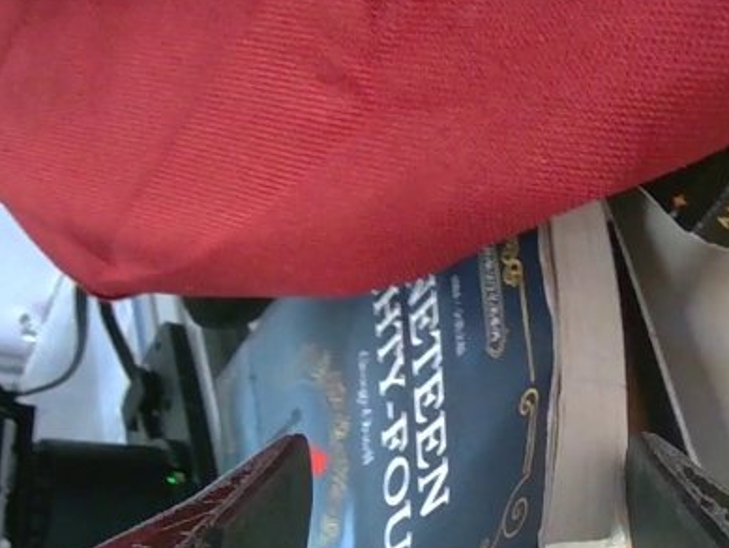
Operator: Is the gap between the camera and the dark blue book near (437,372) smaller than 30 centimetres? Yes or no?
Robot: yes
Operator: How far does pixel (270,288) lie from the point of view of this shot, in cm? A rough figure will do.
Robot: 20 centimetres
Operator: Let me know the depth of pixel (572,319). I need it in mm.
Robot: 157 millimetres
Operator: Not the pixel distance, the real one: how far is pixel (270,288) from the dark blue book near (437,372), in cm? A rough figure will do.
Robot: 4 centimetres
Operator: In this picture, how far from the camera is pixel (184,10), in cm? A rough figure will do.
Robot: 16 centimetres
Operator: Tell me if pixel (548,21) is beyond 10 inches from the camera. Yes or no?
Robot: no
